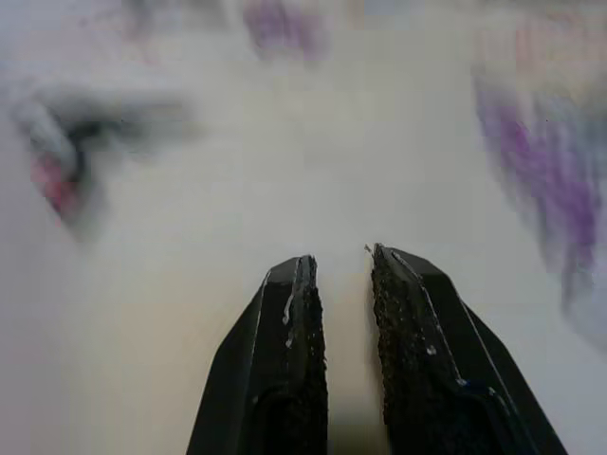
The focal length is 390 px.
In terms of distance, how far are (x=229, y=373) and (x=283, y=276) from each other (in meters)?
0.03

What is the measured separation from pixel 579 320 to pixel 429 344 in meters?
0.07

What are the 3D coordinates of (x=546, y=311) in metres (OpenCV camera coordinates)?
(0.071, 0.024, 0.113)

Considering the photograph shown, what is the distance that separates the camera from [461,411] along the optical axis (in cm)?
6.1

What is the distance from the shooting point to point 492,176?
155mm

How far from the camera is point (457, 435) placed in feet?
0.20

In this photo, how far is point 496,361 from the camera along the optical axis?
6.4cm

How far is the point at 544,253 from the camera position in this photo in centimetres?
12.2

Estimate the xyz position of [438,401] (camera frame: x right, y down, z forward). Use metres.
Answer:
(0.022, 0.028, 0.063)

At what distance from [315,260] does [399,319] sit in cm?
3.6

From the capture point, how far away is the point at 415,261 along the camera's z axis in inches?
3.56

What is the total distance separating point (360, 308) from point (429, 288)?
1.26 inches

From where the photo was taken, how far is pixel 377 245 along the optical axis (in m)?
0.10

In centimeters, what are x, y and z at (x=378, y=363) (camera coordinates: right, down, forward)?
(1.9, 3.4, 9.7)

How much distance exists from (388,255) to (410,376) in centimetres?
3.2

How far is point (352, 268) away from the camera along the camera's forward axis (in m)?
0.11

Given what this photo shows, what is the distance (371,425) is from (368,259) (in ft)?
0.15

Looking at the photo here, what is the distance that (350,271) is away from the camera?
0.11m
